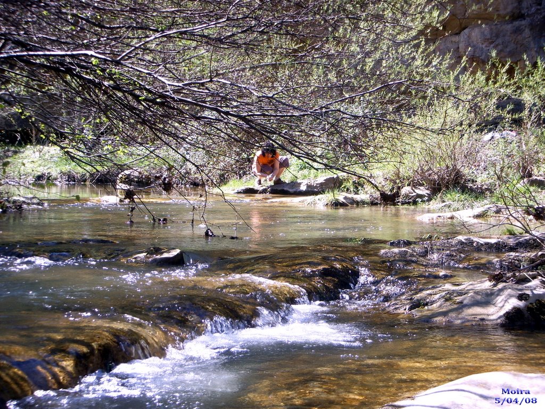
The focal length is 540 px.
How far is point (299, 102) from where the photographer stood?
14.4ft

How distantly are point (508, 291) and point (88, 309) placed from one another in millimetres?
3925

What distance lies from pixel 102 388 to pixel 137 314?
1.21 metres

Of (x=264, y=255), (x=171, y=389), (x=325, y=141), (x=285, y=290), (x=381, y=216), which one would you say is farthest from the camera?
(x=381, y=216)

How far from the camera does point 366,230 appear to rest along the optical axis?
987 cm

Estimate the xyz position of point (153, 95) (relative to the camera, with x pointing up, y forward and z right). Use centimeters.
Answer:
(73, 362, -80)

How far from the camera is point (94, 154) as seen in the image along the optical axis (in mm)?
4215

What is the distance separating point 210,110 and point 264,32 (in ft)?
2.47

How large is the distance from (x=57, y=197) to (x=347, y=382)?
13.3 m

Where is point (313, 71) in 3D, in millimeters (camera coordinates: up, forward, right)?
(1408, 5727, 437)

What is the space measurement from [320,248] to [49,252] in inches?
146

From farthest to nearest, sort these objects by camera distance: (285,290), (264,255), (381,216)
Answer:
(381,216) → (264,255) → (285,290)

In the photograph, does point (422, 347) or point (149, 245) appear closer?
point (422, 347)

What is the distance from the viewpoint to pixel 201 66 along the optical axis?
17.6 feet

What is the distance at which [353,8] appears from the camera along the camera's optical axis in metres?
4.60

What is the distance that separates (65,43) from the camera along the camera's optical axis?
3590mm

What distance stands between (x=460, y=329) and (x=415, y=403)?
7.63ft

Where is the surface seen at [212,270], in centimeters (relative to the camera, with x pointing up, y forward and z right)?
(-81, 667, -74)

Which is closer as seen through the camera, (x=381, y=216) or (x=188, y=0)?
(x=188, y=0)

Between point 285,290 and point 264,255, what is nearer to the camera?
point 285,290

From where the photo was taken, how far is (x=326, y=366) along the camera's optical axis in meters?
4.00

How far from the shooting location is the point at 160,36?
349cm

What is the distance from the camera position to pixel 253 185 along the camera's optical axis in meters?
18.3
